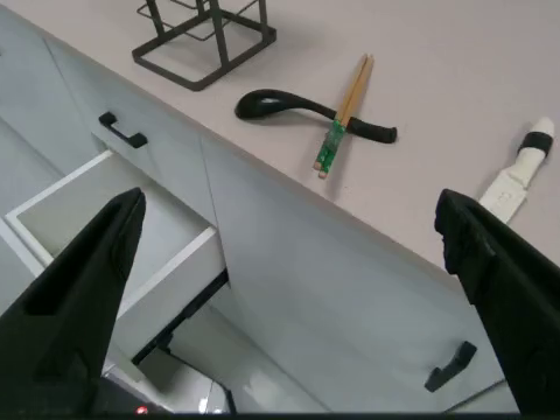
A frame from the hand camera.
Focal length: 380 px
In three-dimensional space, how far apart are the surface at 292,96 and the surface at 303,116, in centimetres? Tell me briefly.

Straight line: 3.0 centimeters.

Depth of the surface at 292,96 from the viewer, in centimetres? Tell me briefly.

The surface at 292,96 sits about 37.8 centimeters away.

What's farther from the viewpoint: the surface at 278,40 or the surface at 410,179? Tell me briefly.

The surface at 278,40 is the farther one.

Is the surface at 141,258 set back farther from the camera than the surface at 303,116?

yes

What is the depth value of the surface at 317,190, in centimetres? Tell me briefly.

That's 34.3 centimeters.

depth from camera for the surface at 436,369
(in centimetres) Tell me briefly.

I'd say 39.6 centimeters.

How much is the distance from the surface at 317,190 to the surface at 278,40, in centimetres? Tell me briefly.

About 25.4 centimeters.

